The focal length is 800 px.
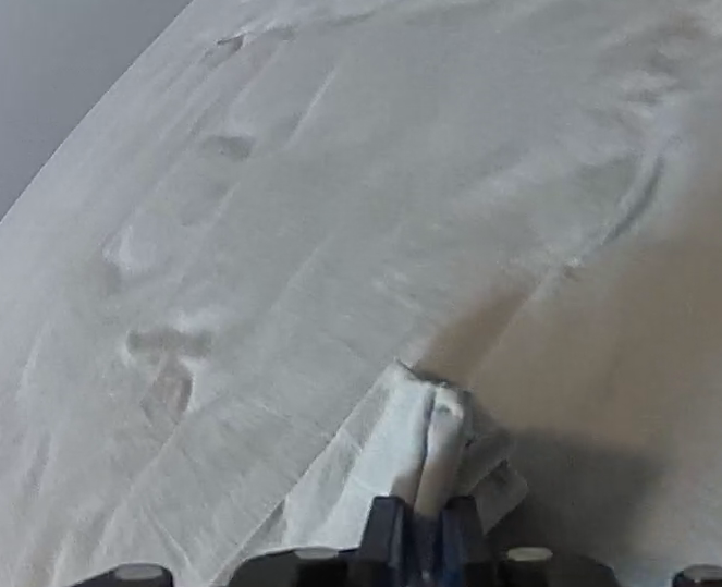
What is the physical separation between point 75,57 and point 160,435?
5.150 feet

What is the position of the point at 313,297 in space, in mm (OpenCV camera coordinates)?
(-19, 2, 328)

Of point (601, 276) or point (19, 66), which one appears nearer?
point (601, 276)

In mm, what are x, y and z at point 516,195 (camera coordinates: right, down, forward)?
(54, -35, 279)

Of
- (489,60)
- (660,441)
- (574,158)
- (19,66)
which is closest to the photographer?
(660,441)

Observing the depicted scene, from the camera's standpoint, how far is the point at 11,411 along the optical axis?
0.511 meters

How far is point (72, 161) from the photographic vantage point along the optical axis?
0.878m

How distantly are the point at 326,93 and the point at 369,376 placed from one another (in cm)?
23.4

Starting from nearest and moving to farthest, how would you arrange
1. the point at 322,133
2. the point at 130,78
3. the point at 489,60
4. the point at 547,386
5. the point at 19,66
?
the point at 547,386 < the point at 489,60 < the point at 322,133 < the point at 130,78 < the point at 19,66

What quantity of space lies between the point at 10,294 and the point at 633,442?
65.5 cm

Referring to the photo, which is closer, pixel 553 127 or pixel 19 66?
pixel 553 127

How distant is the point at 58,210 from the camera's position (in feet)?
2.529

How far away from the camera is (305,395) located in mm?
291

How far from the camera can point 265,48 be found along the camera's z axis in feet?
1.980

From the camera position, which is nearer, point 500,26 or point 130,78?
point 500,26

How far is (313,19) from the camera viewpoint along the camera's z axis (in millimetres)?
577

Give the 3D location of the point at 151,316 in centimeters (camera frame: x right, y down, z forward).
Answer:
(-11.4, 1.2, 43.2)

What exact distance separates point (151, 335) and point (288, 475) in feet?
0.569

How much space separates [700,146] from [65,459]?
34.0 cm

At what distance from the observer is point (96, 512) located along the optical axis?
13.65 inches

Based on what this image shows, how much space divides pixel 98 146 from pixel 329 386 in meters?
0.636

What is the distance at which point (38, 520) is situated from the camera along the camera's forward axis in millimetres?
386

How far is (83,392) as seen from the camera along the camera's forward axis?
1.436 ft
